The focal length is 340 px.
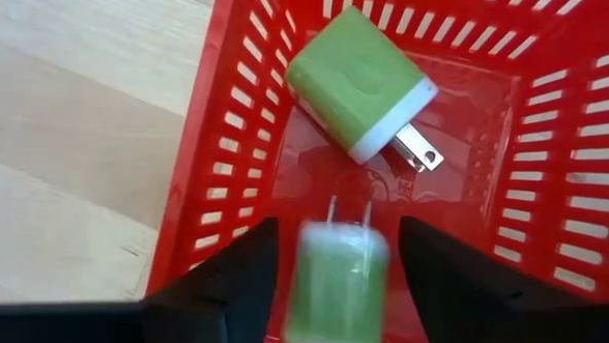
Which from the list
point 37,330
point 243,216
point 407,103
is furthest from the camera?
point 243,216

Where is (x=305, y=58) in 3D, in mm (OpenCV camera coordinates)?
(0, -34, 101)

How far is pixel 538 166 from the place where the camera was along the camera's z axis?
0.369 feet

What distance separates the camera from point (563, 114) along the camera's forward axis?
10.5 centimetres

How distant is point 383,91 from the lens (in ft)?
0.33

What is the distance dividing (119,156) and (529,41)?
160mm

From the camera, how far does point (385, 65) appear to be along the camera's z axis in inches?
3.92

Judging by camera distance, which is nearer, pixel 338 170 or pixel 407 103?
pixel 407 103

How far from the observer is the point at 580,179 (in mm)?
97

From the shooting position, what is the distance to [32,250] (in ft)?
0.46

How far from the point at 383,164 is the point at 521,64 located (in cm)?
6.2

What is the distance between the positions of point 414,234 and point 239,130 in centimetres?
5.9

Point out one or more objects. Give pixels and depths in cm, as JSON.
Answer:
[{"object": "red bin", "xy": [240, 145], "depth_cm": 10.6}]

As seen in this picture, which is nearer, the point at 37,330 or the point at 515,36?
the point at 37,330

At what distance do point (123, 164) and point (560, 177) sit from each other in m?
0.16

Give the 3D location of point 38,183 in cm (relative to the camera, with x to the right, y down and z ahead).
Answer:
(-11.1, 0.5, 14.2)

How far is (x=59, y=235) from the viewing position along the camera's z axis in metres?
0.14

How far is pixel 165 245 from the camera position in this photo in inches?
3.32
